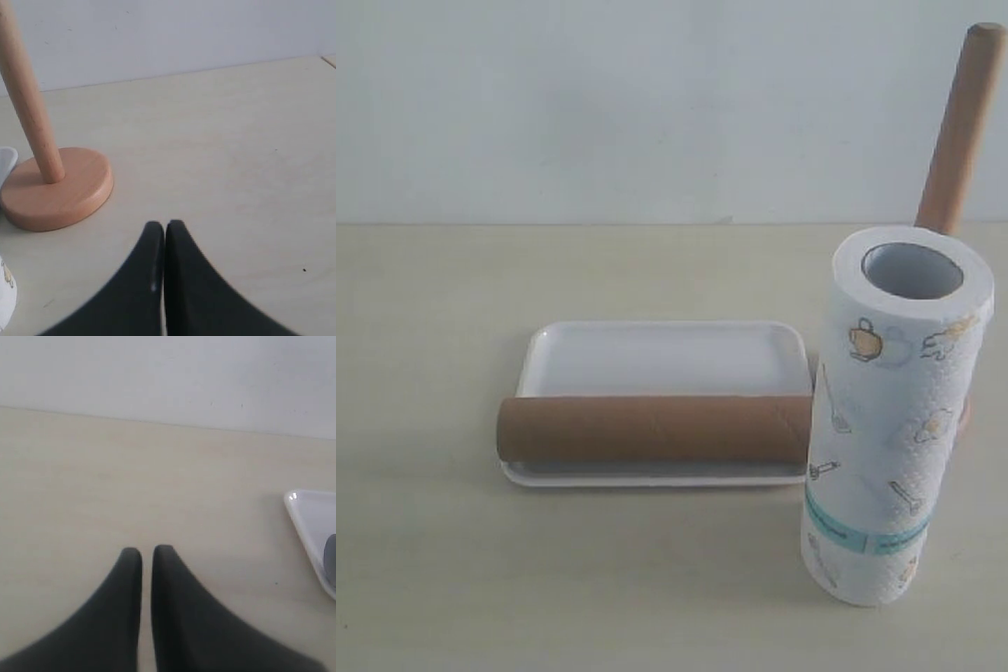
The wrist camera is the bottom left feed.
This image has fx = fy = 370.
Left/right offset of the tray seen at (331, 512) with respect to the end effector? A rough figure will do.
Right 23 cm

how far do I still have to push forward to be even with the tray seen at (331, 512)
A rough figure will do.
~34 cm

